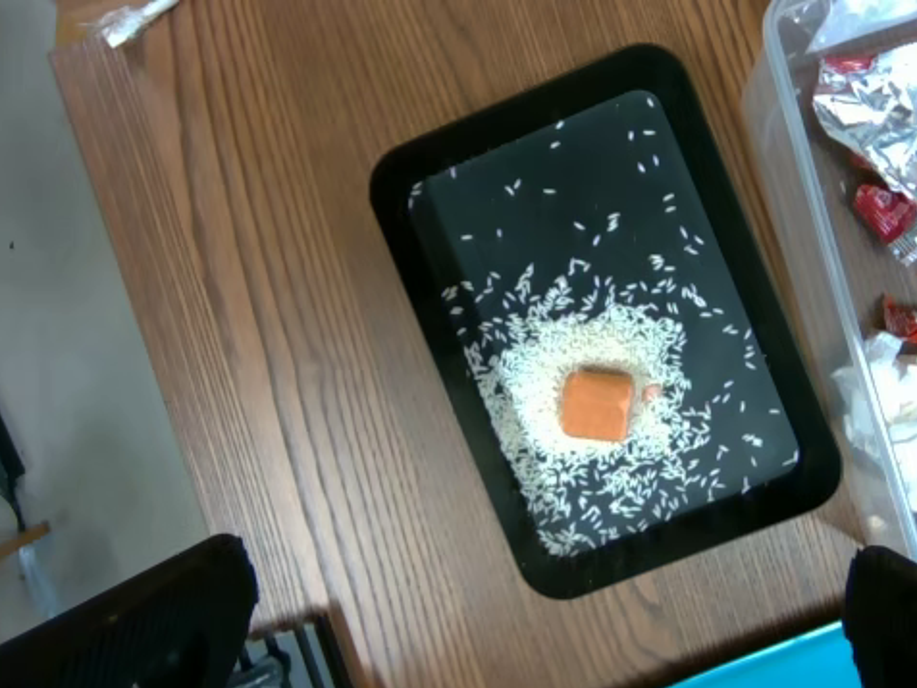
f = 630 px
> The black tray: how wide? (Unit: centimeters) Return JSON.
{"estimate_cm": 20.0}
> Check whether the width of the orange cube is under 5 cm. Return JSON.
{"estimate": true}
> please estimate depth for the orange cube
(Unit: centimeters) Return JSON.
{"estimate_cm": 35.5}
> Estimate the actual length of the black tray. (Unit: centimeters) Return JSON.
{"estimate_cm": 29.1}
